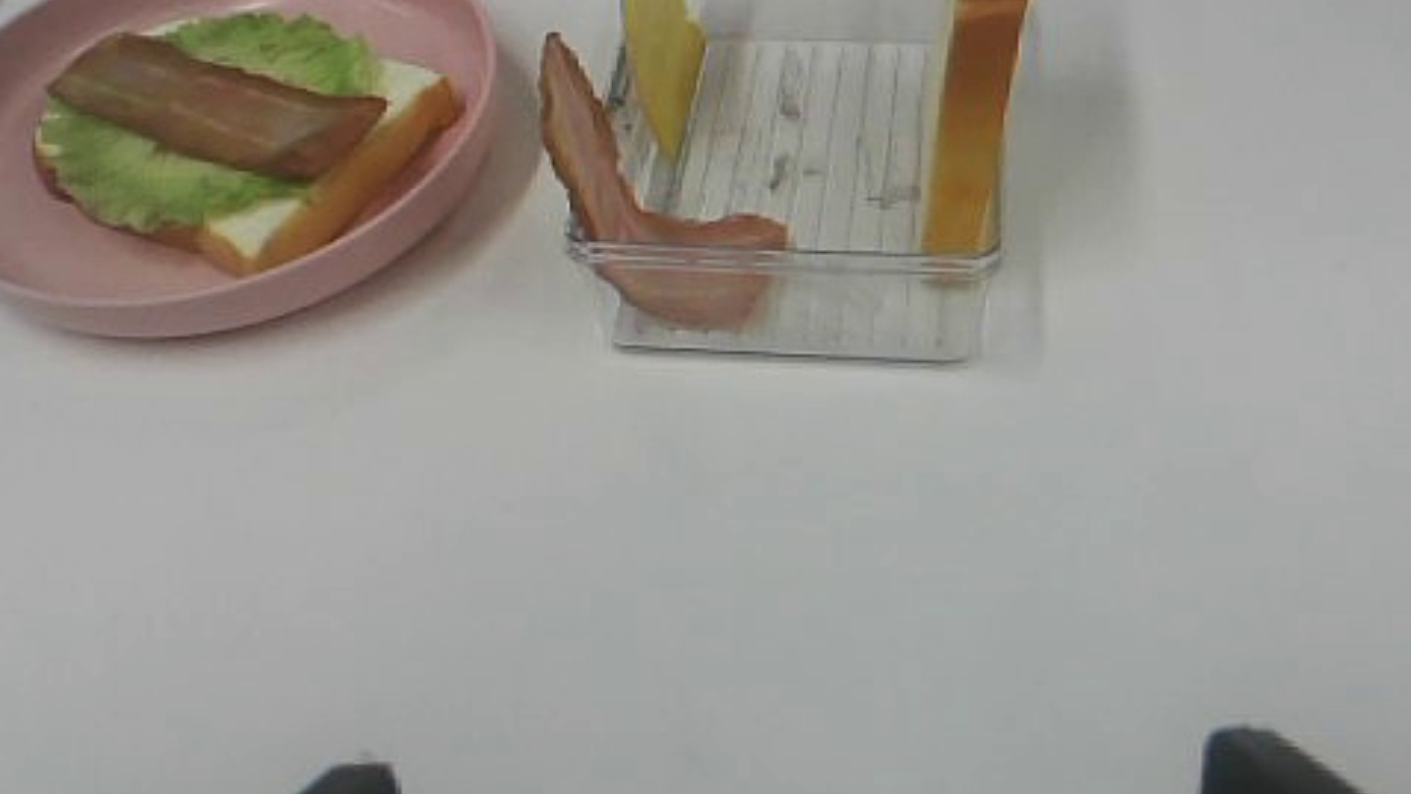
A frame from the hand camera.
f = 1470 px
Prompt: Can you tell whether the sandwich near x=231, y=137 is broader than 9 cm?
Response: yes

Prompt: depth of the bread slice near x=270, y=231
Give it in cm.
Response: 49.0 cm

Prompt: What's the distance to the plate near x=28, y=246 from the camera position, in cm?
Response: 51.3 cm

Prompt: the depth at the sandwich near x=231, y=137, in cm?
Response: 51.2 cm

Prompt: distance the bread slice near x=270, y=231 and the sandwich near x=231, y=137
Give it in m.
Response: 0.047 m

